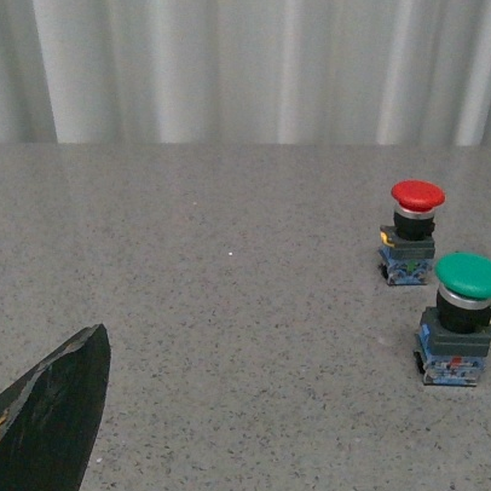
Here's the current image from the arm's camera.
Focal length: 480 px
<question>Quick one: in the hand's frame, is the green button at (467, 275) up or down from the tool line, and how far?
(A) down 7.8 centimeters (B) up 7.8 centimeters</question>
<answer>A</answer>
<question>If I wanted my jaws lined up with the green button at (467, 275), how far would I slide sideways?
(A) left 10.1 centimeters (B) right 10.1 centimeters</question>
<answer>B</answer>
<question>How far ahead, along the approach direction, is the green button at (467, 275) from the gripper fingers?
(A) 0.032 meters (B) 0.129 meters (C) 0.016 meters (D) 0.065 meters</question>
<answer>B</answer>
